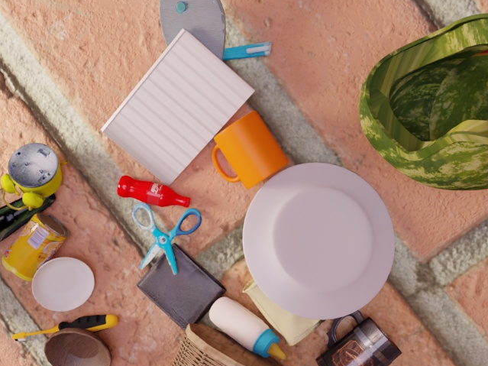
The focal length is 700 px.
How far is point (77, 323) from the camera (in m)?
1.183
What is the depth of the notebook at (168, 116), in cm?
109.5
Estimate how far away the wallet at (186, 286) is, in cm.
115.7
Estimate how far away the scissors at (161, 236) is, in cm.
114.4
